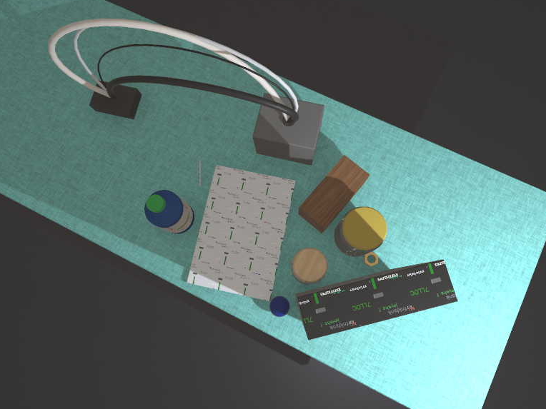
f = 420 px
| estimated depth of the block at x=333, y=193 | 79 centimeters |
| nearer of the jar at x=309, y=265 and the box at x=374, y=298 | The box |
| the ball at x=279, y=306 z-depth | 78 centimeters |
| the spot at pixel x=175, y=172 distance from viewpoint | 88 centimeters |
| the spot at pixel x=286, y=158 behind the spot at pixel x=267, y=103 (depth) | 19 centimeters |
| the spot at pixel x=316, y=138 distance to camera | 78 centimeters |
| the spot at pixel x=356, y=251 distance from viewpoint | 74 centimeters |
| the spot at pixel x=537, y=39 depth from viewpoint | 192 centimeters |
